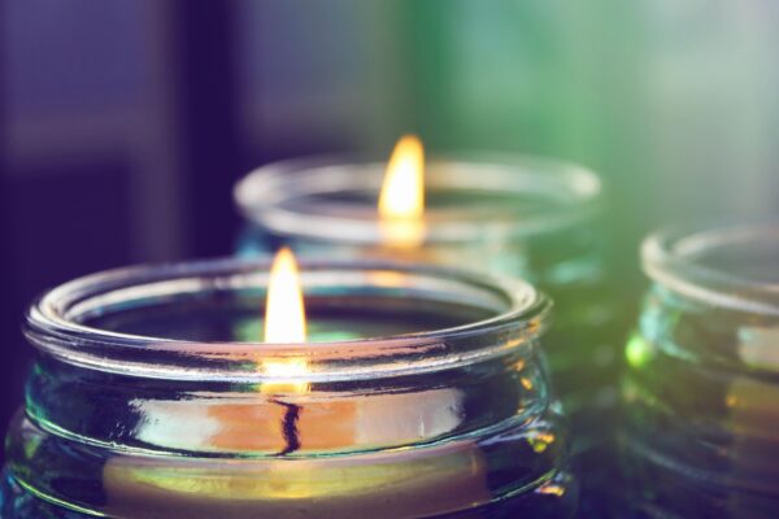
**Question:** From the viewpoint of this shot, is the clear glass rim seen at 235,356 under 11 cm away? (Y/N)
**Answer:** N.

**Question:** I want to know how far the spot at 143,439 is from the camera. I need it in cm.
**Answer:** 24.4

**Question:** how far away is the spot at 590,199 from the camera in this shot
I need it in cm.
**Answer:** 35.1

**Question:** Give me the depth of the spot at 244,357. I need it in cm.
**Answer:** 23.9

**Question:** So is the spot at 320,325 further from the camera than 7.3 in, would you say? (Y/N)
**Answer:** Y.

